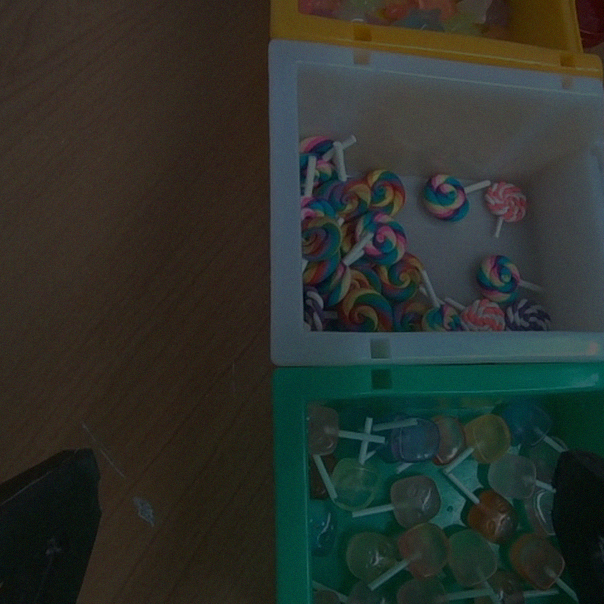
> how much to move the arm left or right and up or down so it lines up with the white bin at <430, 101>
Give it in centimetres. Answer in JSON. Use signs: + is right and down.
{"right_cm": 4.4, "down_cm": -6.2}
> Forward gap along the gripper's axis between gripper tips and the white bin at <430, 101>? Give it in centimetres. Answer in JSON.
{"value_cm": 15.2}
